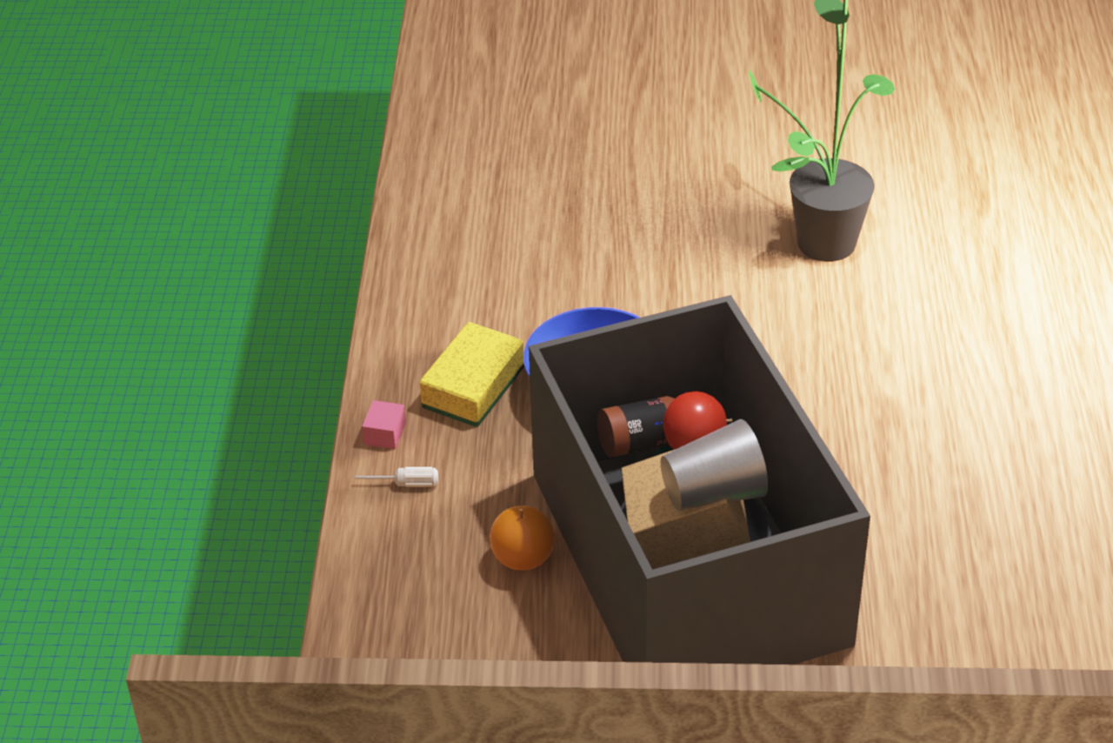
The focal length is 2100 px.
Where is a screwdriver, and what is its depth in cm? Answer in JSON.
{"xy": [410, 477], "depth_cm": 201.2}
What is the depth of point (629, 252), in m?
2.275
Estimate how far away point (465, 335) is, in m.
2.127
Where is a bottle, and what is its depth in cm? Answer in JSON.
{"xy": [633, 426], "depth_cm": 193.5}
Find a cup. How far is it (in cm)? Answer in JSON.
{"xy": [716, 468], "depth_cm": 180.3}
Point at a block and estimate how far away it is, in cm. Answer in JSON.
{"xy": [383, 425], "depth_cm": 205.3}
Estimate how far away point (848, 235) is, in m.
2.229
